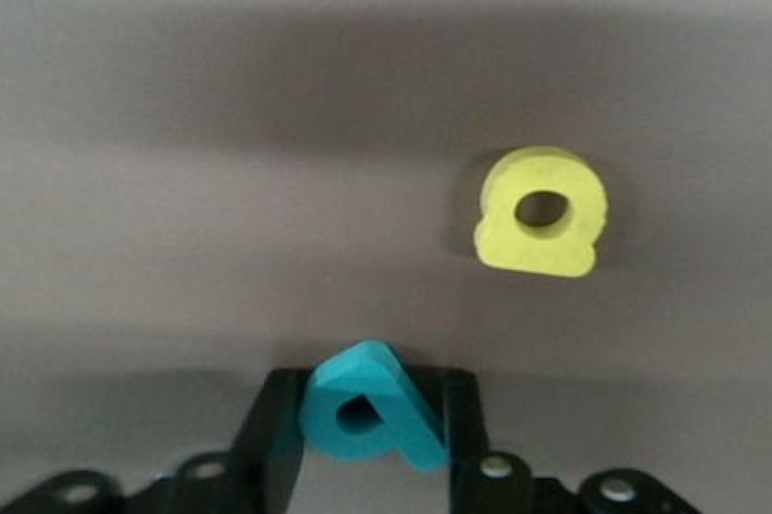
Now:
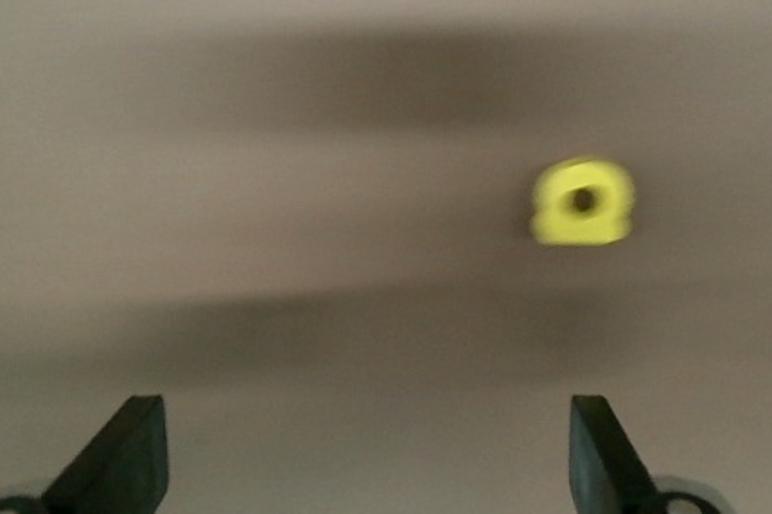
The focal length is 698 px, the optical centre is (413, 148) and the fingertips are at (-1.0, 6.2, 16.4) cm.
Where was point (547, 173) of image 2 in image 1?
[498, 167]
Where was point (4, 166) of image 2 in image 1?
out of view
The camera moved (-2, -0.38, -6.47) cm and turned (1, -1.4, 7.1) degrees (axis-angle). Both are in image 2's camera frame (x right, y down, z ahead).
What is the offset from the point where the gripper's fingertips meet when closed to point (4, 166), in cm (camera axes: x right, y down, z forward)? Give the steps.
Same point in image 1: out of view, so can't triangulate
Estimated depth: about 20.0 cm
Right of the camera = (x - centre x) * depth / focal length = (4 - 413) * 20.0 / 698 = -11.7 cm
Down from the camera = (y - centre y) * depth / focal length = (166 - 148) * 20.0 / 698 = 0.5 cm
From the fingertips = (right, down, depth) - fingertips = (-11.7, 0.5, 20.0) - (-1.0, 6.2, 16.4) = (-10.7, -5.7, 3.6) cm
Between the fingers? no
